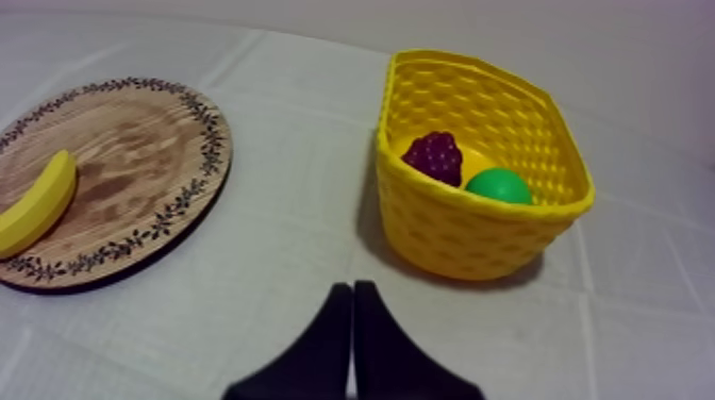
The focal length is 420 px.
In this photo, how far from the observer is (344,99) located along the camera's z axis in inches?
19.91

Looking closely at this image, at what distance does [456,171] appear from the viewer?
14.93 inches

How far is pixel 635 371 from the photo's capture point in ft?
0.949

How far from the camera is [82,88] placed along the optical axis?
41.9 cm

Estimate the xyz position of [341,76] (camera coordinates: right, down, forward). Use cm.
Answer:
(-3.8, -17.1, 54.6)

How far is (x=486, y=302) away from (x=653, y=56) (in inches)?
21.33

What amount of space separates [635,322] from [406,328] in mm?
235

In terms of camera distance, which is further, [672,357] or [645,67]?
[645,67]

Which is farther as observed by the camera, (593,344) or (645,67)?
(645,67)

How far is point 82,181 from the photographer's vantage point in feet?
1.083

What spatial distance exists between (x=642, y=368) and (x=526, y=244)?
0.177 metres

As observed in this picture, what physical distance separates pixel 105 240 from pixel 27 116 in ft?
0.831

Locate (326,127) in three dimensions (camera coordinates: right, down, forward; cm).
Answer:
(-4.8, -8.3, 45.6)

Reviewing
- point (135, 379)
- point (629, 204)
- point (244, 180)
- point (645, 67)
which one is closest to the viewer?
point (135, 379)

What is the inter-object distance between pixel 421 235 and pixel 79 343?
26.4cm

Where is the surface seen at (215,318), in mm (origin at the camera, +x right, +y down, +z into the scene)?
(-109, 83, 271)

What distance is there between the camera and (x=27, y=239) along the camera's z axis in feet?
0.837

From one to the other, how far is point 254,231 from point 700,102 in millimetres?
775

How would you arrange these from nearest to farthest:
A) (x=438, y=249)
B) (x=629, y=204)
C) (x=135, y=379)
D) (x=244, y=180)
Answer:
(x=135, y=379), (x=438, y=249), (x=244, y=180), (x=629, y=204)

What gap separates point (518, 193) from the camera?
347mm

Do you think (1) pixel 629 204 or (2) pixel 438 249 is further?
(1) pixel 629 204

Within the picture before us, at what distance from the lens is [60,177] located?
0.291 metres

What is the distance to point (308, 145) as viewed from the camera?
0.429 metres
